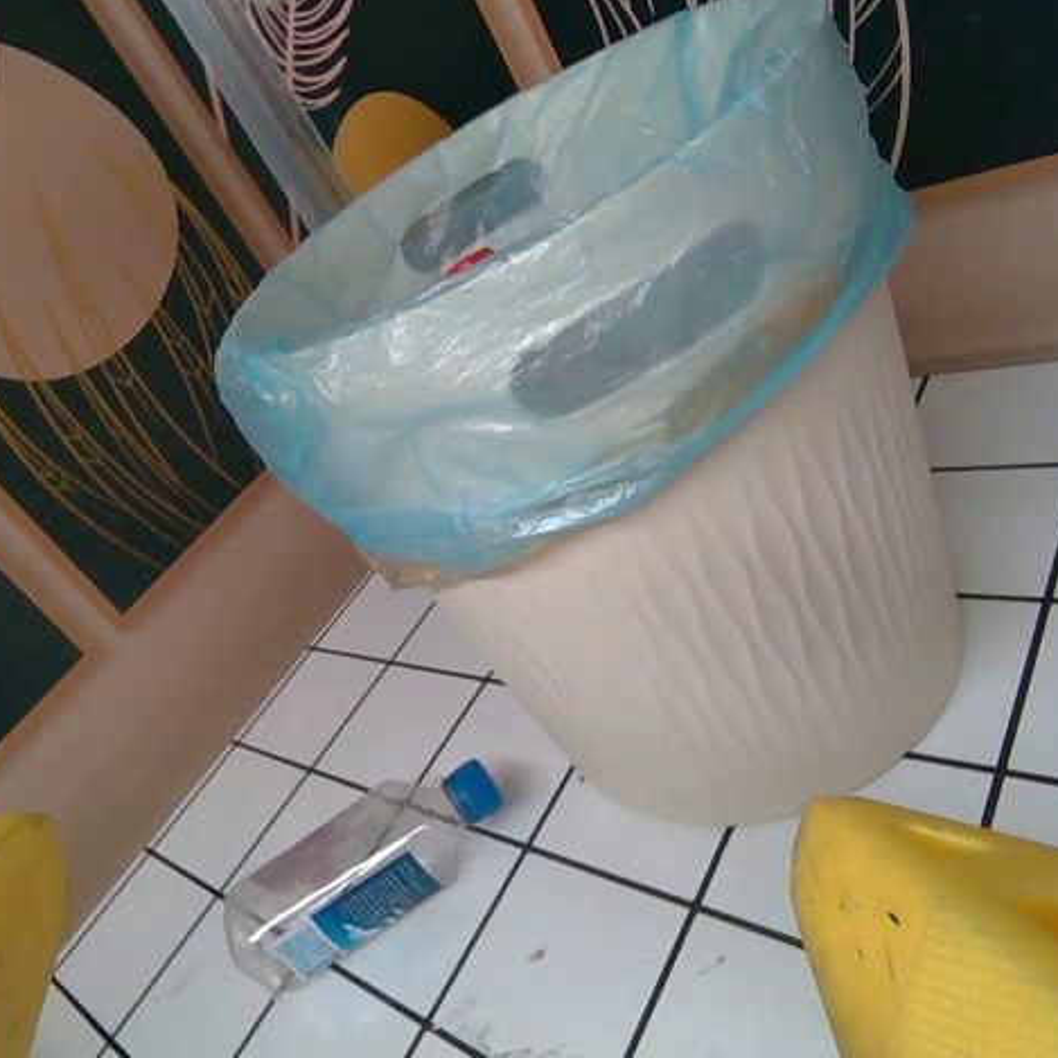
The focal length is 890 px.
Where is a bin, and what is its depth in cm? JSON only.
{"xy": [580, 371], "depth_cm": 26.6}
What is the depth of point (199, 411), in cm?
77.7
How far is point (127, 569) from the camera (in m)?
0.734
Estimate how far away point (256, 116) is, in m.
0.792
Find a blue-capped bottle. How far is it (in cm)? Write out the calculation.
Pixel: (371, 865)
Edge pixels: (236, 958), (492, 781)
Span in pixels = √((492 - 236)² + (958 - 781)²) = 311 px
Real span ≈ 16.3 cm
Depth = focal length · real span / span in pixels = 890 · 16.3 / 311 = 46.6 cm
